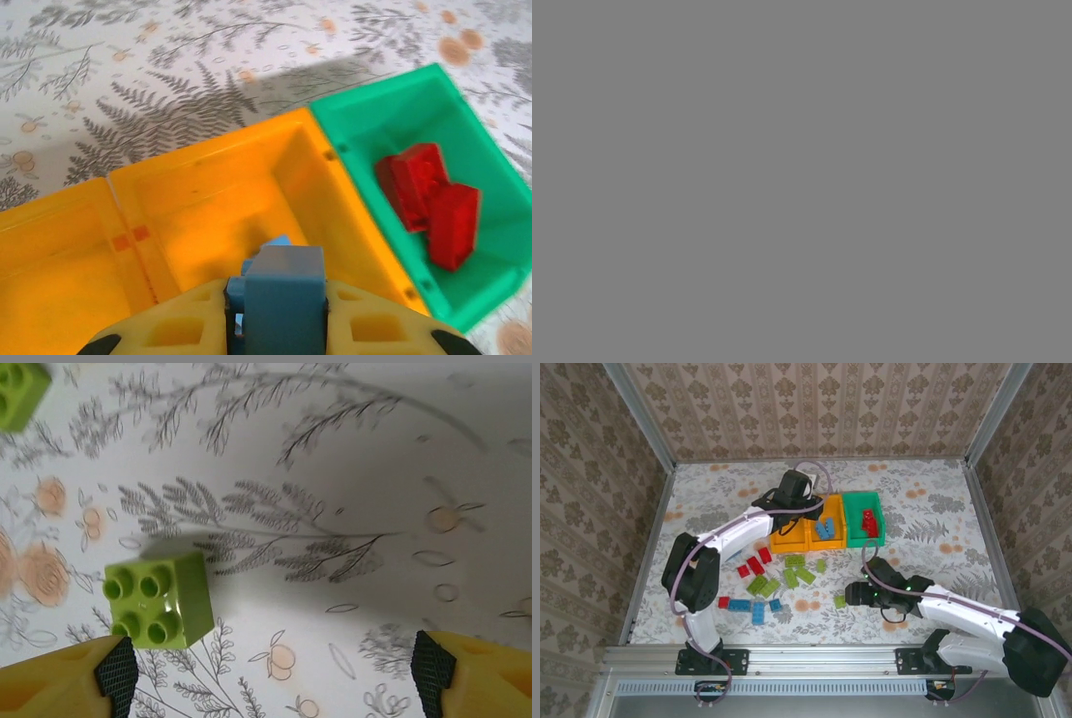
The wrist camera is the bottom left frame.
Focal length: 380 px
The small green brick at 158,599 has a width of 36mm.
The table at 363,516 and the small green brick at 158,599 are 76mm apart.
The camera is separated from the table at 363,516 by 124mm.
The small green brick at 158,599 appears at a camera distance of 131mm.
